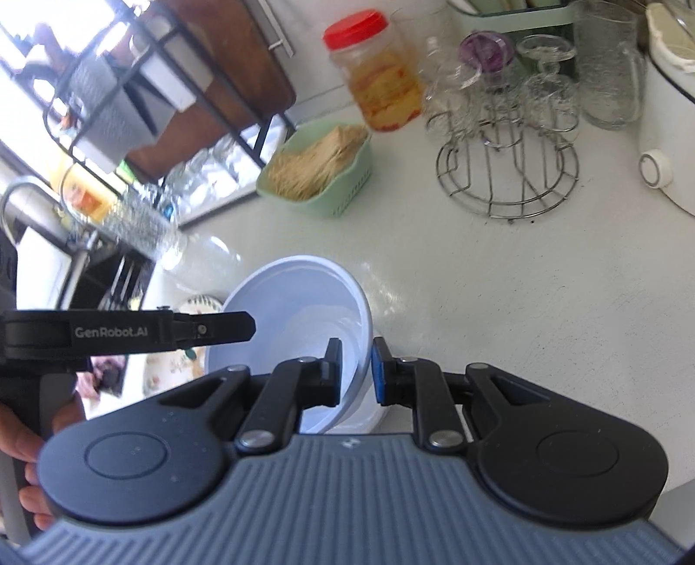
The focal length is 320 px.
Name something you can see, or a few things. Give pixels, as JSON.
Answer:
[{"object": "white bowl", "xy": [374, 413]}]

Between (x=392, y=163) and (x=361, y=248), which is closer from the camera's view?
(x=361, y=248)

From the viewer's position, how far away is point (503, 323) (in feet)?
0.829

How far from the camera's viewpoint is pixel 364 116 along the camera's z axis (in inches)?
17.75

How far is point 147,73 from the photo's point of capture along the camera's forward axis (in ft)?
0.970

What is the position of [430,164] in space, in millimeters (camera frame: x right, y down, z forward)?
(97, -126, 377)

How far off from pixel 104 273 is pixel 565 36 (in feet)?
4.331

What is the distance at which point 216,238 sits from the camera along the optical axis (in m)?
0.498

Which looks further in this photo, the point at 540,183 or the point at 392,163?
the point at 392,163

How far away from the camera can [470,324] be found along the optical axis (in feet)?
0.874

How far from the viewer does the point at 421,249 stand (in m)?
0.325

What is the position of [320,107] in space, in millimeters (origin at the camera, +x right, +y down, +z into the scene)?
(-57, -289, 533)

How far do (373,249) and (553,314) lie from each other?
198 millimetres

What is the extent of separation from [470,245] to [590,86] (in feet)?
0.859

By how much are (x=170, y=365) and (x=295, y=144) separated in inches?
13.78

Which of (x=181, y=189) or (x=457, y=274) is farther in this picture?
(x=181, y=189)

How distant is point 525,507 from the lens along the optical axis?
1.34 inches

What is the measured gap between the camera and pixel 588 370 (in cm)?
19.8
